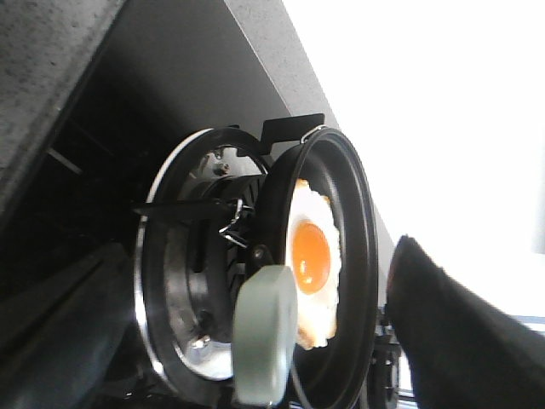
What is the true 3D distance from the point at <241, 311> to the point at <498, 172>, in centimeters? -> 59.3 cm
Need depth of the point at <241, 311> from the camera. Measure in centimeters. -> 10.8 cm
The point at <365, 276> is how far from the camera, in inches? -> 12.5 in
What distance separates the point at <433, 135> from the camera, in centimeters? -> 55.6 cm
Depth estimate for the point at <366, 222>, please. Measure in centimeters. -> 31.8 cm
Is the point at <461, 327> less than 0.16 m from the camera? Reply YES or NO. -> YES
